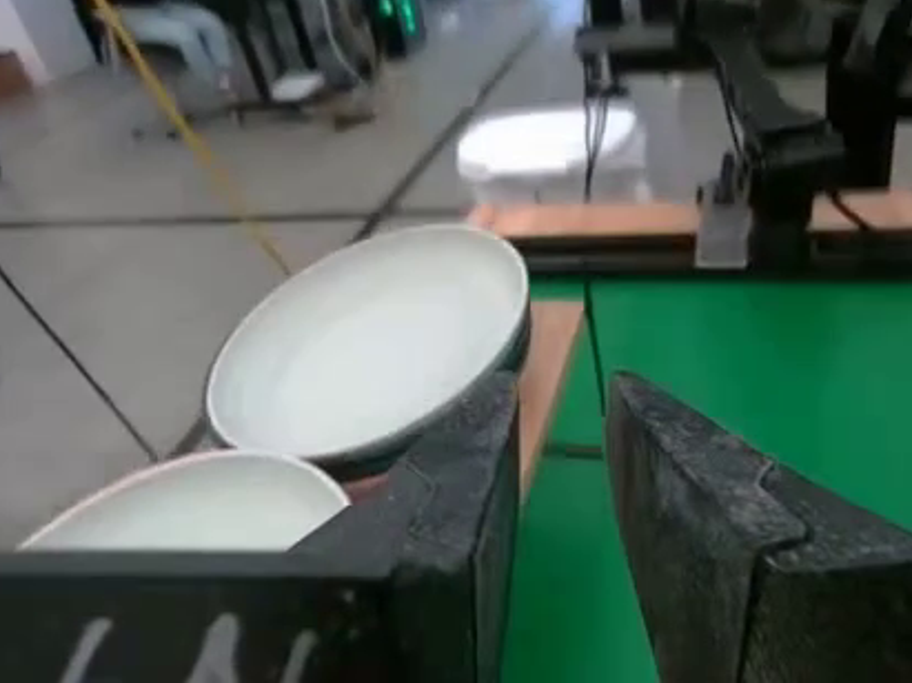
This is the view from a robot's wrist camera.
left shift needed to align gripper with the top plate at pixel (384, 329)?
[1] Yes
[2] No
[1] Yes
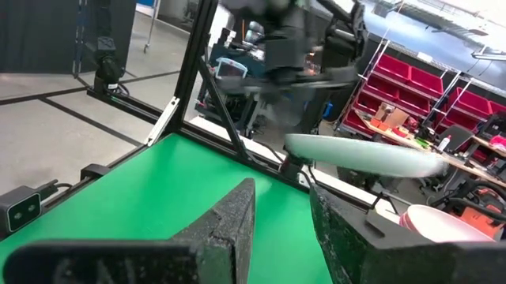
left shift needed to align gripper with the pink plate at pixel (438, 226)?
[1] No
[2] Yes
[1] No
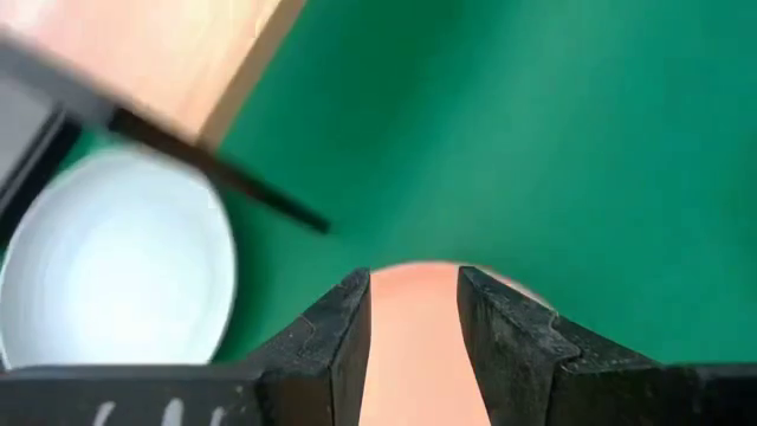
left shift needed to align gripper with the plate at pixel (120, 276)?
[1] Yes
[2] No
[1] Yes
